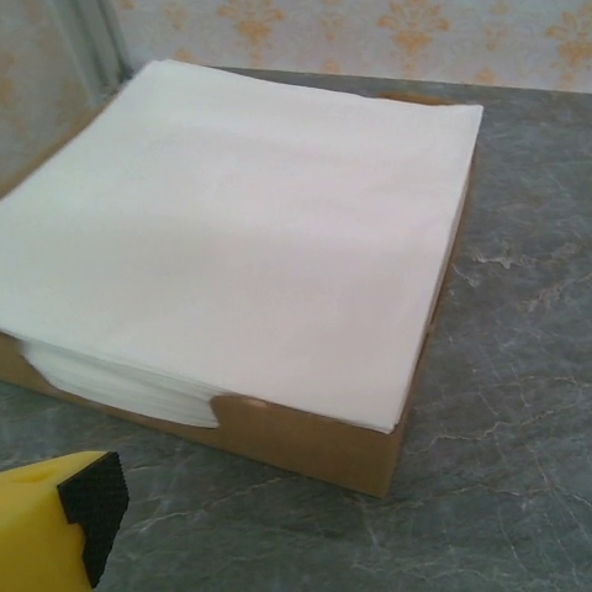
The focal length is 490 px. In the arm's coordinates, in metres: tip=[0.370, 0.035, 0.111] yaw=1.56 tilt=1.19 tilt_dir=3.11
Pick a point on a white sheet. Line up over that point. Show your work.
White sheet: at (238, 234)
Spot straight below the gripper: (351, 590)
Offset right in the picture ≈ -0.050 m
Offset up in the picture ≈ 0.118 m
Picture right, in the arm's axes = (cos(yaw), sin(yaw)) = (cos(1.56), sin(1.56)) = (0.011, 1.000)
Picture up, in the arm's axes = (-sin(yaw), cos(yaw)) = (-1.000, 0.011)
Move = offset right · picture right + offset up · picture up = -0.050 · (0.011, 1.000) + 0.118 · (-1.000, 0.011) = (-0.119, -0.049) m
New position = tip + move = (0.370, 0.035) + (-0.119, -0.049) = (0.251, -0.014) m
Distance to move = √((-0.119)² + (-0.049)²) = 0.129 m
Lined up before the move (within 0.02 m)? 0.129 ≥ 0.02, so no
